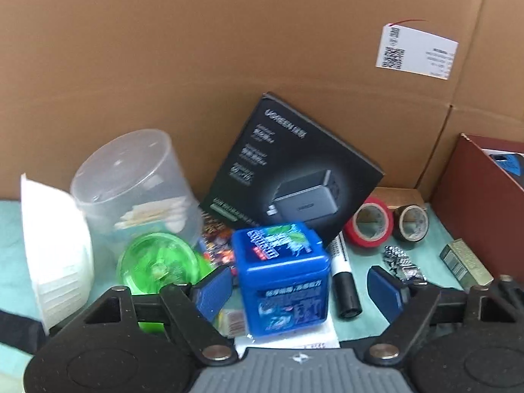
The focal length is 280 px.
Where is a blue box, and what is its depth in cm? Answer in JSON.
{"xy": [283, 265], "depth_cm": 14.9}
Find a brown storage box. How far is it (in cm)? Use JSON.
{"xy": [479, 203], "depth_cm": 24.5}
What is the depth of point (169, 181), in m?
0.173
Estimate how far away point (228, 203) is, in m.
0.197
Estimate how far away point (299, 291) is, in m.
0.155
